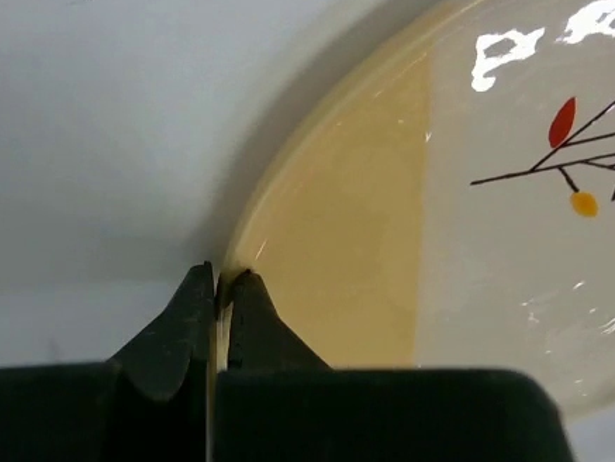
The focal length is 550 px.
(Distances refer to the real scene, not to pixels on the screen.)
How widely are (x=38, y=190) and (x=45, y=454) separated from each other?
102mm

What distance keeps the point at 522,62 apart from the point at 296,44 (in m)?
0.053

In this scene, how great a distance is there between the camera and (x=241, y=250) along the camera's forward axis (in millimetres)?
140

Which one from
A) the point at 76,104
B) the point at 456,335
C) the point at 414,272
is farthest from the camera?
the point at 456,335

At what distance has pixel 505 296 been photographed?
18.3 cm

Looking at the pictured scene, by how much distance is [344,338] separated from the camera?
0.571ft

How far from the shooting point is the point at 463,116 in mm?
131

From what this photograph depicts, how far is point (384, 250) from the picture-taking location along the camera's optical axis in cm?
15.4

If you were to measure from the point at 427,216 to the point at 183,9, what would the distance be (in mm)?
82

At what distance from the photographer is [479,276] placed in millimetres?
172

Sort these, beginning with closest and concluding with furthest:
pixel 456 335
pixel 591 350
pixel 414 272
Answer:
pixel 414 272 → pixel 456 335 → pixel 591 350

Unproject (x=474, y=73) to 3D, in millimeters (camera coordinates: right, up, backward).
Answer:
(37, 35, -125)

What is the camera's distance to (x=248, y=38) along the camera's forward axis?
0.108 m

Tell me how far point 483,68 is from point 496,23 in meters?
0.010

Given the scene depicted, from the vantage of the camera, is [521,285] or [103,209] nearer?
[103,209]

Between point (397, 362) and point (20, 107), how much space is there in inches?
5.52

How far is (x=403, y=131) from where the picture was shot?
130 mm

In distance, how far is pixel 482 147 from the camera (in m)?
0.139

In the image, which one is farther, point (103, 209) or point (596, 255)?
point (596, 255)

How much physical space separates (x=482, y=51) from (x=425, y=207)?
42 millimetres

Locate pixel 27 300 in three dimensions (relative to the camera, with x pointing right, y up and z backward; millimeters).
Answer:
(-74, -19, -141)

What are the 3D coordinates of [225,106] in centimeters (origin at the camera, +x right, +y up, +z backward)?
(-1.8, 2.7, -11.7)

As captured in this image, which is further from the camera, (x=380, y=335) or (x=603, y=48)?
(x=380, y=335)
